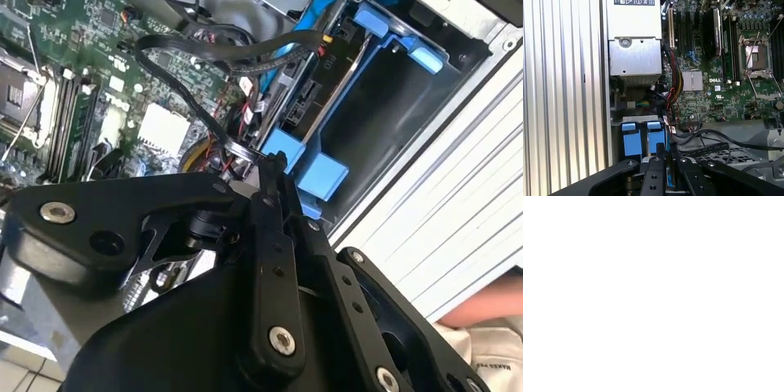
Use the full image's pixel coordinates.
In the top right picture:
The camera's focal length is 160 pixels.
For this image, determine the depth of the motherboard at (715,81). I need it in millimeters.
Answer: 357
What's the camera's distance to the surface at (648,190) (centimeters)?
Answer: 7.5
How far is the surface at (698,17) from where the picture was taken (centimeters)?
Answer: 35.3
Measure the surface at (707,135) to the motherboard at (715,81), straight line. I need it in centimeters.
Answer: 12.2
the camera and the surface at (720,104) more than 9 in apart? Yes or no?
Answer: Yes
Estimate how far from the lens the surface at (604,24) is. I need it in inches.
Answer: 7.4
